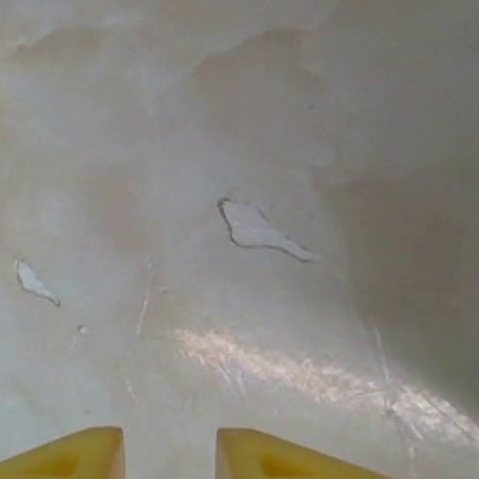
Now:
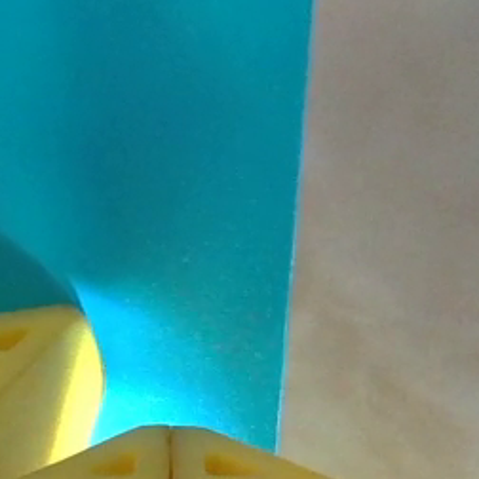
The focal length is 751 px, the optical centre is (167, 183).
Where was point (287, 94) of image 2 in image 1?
out of view
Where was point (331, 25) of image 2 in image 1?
out of view
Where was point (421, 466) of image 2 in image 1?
out of view
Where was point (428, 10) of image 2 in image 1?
out of view
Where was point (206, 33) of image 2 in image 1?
out of view
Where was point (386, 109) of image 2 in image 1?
out of view
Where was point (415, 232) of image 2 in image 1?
out of view
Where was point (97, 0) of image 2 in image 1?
out of view
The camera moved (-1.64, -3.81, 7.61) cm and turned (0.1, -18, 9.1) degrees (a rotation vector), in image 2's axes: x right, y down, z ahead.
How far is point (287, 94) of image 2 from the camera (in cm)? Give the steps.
In image 1: out of view, so can't triangulate
Estimated depth ≈ 7.6 cm
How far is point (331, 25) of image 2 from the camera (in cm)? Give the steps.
In image 1: out of view, so can't triangulate
Estimated depth ≈ 7.0 cm
